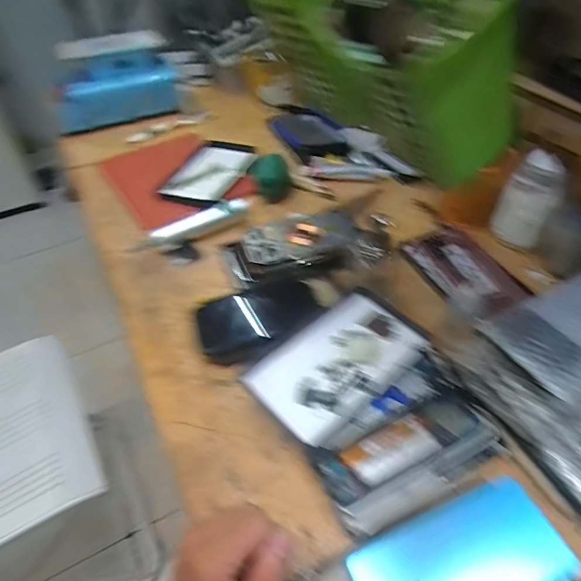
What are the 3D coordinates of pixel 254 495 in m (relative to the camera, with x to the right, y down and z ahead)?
(-0.033, 0.186, 0.404)

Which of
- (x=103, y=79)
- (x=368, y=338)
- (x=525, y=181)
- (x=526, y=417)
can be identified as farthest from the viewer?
(x=103, y=79)

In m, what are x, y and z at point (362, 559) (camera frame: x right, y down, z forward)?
(0.057, 0.212, 0.351)

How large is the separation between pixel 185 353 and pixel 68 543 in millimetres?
747

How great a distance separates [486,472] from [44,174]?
1.799 m

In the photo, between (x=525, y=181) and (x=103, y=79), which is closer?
(x=525, y=181)

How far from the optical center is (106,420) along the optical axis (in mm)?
1147

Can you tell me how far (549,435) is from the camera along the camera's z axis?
1.187 feet

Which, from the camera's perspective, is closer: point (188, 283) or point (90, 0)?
point (188, 283)

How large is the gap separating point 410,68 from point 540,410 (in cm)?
29.1

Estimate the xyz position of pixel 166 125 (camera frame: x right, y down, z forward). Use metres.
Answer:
(-0.232, -0.309, 0.831)

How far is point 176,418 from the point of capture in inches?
17.91

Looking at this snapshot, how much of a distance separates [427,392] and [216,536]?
229 millimetres

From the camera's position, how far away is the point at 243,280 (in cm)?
56.6

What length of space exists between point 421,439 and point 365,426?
0.174 feet

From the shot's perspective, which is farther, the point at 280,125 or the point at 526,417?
the point at 280,125

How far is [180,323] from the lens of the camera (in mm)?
533

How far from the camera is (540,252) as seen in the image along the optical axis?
579 millimetres

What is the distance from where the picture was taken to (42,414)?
0.750 meters

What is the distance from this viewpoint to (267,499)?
40.1 centimetres

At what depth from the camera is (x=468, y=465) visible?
0.406 meters

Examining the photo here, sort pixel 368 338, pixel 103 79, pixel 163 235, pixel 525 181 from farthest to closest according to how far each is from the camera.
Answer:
pixel 103 79 > pixel 163 235 > pixel 525 181 > pixel 368 338

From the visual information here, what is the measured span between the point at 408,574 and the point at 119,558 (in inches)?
33.89
